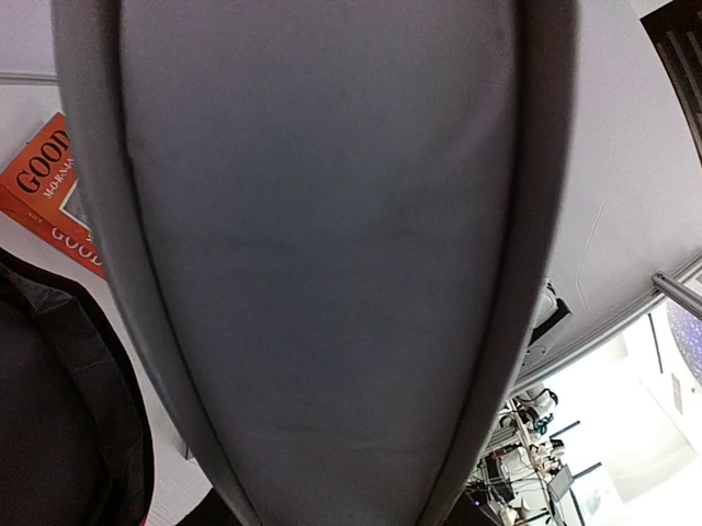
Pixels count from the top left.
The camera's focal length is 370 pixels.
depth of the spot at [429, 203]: 55 mm
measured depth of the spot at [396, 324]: 62 mm
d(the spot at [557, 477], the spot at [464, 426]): 2830 mm
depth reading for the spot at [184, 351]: 65 mm
